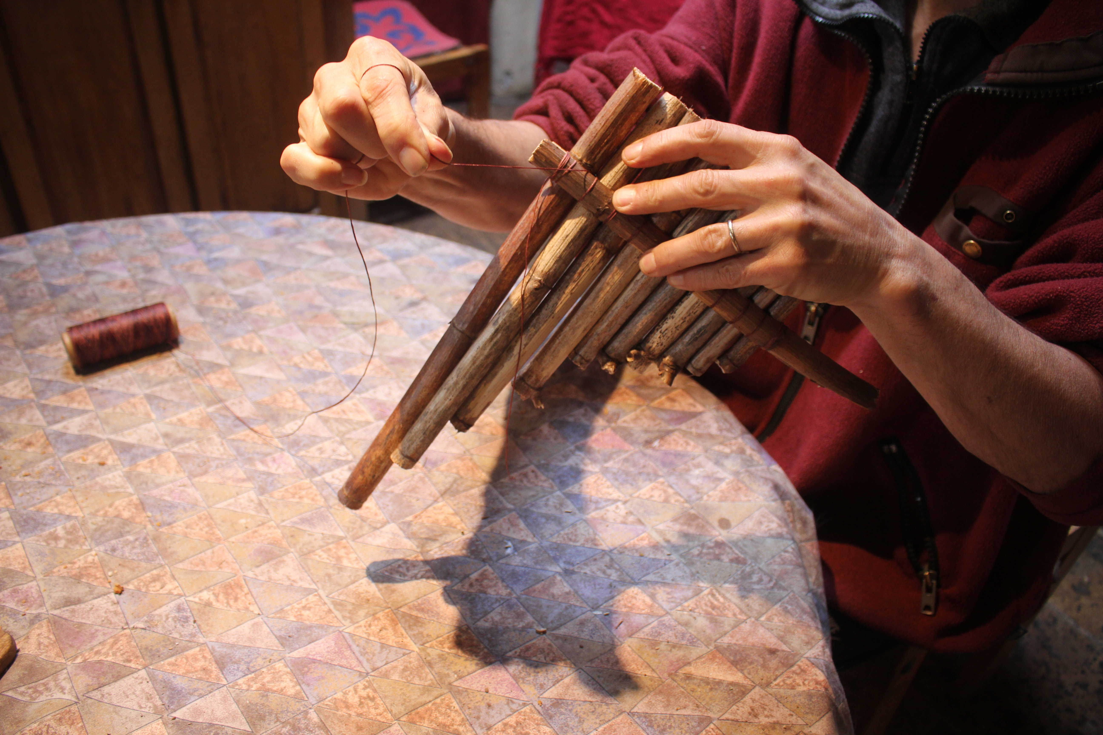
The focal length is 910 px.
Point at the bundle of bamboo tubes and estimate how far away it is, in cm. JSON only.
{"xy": [586, 299], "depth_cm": 48.3}
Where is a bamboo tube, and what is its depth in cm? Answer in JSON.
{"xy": [500, 281], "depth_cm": 47.8}
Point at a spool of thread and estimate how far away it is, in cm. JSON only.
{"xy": [120, 335], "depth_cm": 58.5}
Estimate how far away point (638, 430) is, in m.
0.585
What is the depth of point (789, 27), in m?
0.580
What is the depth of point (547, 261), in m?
0.464
